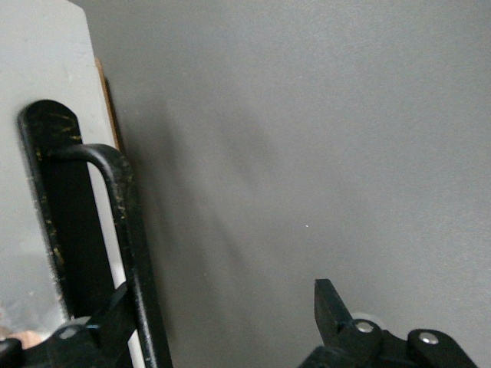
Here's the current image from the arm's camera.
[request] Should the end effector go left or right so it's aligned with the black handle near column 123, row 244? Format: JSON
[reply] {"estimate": "left"}
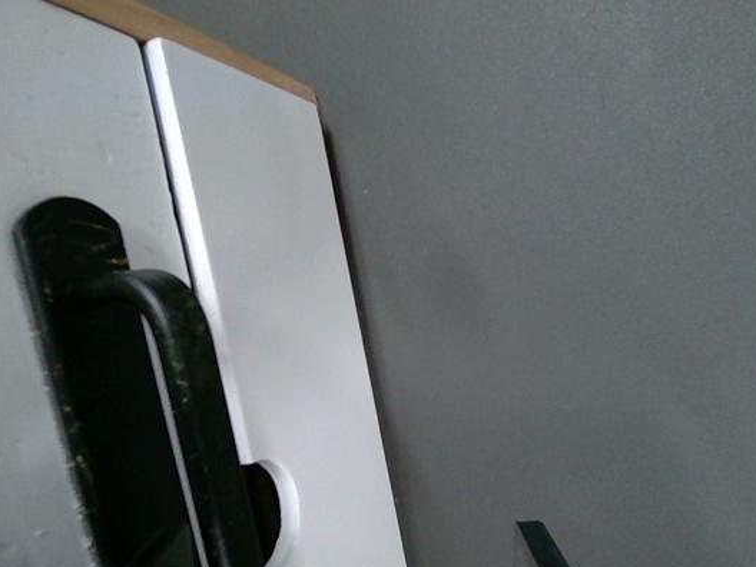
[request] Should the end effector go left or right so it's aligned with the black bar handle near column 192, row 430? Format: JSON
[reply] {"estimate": "left"}
